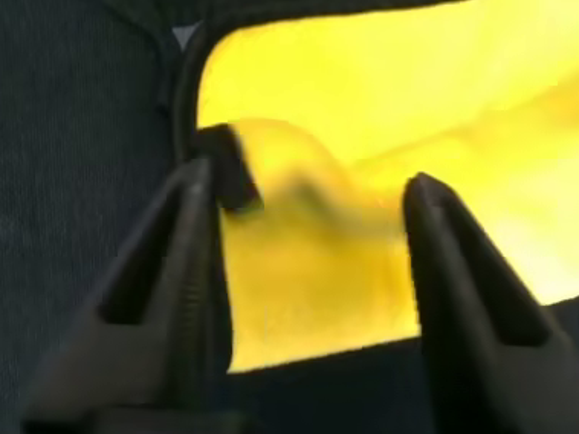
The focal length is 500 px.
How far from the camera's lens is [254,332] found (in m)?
0.17

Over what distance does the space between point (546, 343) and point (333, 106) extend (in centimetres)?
13.7

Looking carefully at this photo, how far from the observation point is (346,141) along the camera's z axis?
0.21 metres

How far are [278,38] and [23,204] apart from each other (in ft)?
0.39

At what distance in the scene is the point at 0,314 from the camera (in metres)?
0.17

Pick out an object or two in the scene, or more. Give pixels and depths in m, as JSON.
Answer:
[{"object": "towel", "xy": [509, 101], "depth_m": 0.225}]

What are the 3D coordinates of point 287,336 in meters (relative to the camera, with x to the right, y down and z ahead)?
(-0.001, 0.043, 0.176)

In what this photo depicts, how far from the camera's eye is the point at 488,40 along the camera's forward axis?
21.9 centimetres

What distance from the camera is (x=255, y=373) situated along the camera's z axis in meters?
0.20

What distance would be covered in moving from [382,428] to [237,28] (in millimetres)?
178

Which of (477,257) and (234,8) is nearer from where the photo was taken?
(477,257)

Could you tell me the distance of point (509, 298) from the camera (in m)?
0.10

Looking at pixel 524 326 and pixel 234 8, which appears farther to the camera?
pixel 234 8

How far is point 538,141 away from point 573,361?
0.492 feet

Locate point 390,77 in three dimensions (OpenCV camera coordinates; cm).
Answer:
(4.2, -5.8, 21.1)

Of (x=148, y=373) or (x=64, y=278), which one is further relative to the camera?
(x=64, y=278)

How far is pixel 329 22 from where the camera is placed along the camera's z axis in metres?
0.21

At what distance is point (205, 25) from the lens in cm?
19.4
